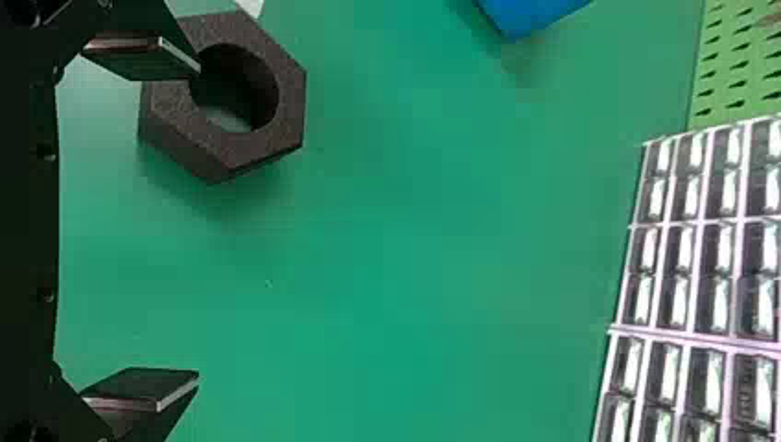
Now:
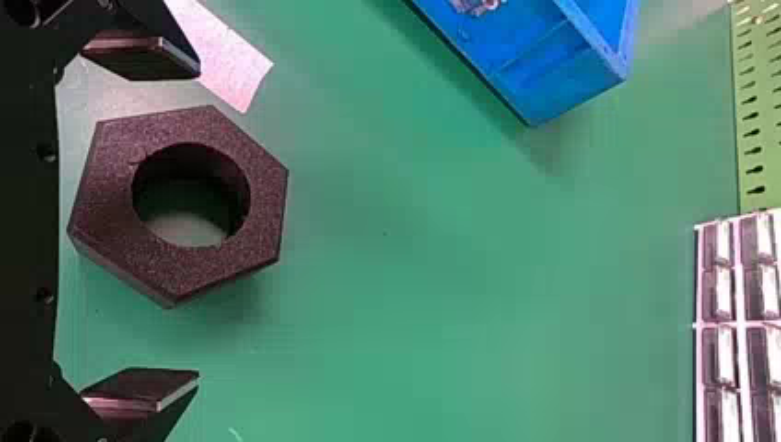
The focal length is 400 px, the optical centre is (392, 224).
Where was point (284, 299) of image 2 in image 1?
[298, 183]
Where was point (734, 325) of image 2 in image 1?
[660, 225]
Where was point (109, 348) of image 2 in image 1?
[168, 214]
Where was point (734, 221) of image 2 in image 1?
[676, 139]
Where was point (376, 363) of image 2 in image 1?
[372, 239]
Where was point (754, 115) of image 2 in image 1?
[715, 39]
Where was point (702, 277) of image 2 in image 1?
[643, 186]
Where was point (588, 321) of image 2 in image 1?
[542, 217]
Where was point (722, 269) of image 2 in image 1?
[660, 179]
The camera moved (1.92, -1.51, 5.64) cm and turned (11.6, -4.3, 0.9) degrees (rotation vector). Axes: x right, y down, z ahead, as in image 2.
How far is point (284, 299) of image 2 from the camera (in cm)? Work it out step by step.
In image 1: (298, 183)
Lens distortion: small
With the camera's turn undone = (298, 183) rotated by (-11.6, 4.3, -0.9) degrees = (329, 266)
Shift in x = 329 - 284 = 45 px
Pixels from centre = 329 - 392 = -63 px
Depth = (focal length * move right - pixels from centre * move ahead) / shift = (400 * 1.92 - (-63) * 5.64) / 45 = (768 - (-355.32)) / 45 = 1123.32 / 45 = 25.0 cm
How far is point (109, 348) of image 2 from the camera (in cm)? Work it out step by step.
In image 1: (168, 214)
Lens distortion: small
With the camera's turn undone = (168, 214) rotated by (-11.6, 4.3, -0.9) degrees = (203, 298)
Shift in x = 203 - 109 = 94 px
Pixels from centre = 203 - 392 = -189 px
Depth = (focal length * move right - pixels from centre * move ahead) / shift = (400 * 1.92 - (-189) * 5.64) / 94 = (768 - (-1065.96)) / 94 = 1833.96 / 94 = 19.5 cm
